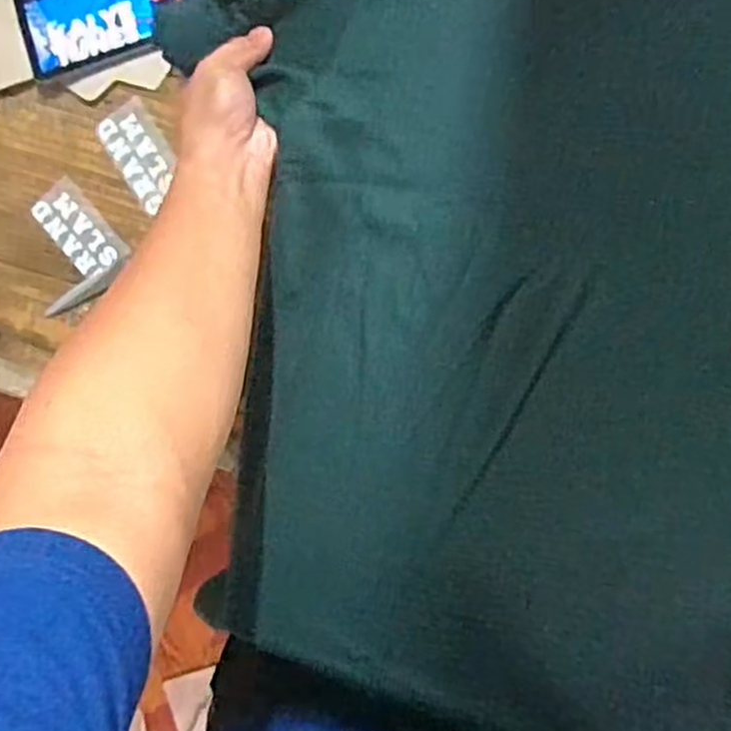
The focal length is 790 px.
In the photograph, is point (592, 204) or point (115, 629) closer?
point (115, 629)

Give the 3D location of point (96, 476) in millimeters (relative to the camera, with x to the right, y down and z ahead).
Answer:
(-113, 46, 331)

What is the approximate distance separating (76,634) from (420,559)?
245mm

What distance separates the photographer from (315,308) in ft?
1.604

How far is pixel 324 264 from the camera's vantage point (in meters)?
0.486

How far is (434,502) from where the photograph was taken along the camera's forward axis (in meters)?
0.475

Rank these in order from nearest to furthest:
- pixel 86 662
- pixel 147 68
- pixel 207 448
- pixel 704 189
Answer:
pixel 86 662 < pixel 207 448 < pixel 704 189 < pixel 147 68

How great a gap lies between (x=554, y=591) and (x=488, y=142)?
26.9cm

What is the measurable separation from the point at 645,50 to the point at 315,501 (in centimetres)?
32.9

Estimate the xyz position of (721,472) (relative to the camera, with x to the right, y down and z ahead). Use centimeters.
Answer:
(20.6, 6.1, 46.0)

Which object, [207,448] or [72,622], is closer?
[72,622]

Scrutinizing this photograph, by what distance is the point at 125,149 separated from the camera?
630mm

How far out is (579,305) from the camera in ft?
1.513

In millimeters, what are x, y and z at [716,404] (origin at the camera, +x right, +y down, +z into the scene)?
(204, 22, 459)

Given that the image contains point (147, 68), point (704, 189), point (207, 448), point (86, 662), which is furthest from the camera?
point (147, 68)

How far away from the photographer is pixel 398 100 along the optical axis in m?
0.480

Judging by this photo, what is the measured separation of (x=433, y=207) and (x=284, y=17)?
0.174 meters

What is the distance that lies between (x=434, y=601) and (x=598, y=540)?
103mm

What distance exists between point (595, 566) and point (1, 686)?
33.7 centimetres

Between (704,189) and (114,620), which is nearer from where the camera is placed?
(114,620)

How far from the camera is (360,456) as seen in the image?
1.574 ft

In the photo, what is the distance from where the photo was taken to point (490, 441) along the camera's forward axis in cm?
47.2

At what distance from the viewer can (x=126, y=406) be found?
14.01 inches
